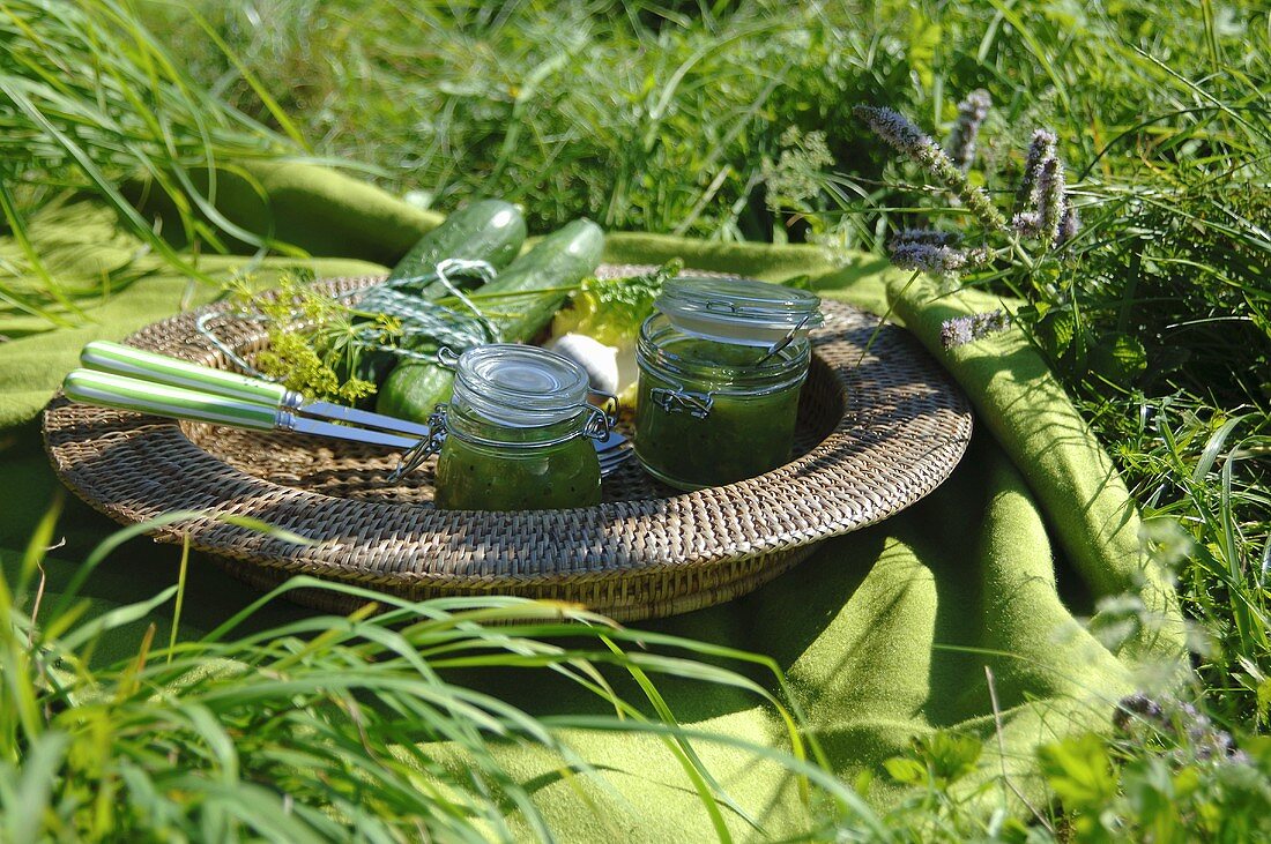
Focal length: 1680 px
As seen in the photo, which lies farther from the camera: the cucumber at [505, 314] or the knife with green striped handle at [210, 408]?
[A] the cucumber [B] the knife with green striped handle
[A]
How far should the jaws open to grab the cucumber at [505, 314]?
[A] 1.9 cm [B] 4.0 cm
[B]
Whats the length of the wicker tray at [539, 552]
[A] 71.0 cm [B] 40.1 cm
[B]
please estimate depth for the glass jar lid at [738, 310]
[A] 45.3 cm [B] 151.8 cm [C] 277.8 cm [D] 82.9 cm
[D]
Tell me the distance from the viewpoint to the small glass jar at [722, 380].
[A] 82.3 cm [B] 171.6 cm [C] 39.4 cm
[A]
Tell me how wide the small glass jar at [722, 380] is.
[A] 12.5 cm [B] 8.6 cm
[B]
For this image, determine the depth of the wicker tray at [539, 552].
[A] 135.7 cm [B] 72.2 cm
[B]
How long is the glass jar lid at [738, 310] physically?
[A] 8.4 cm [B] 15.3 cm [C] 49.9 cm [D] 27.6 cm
[A]
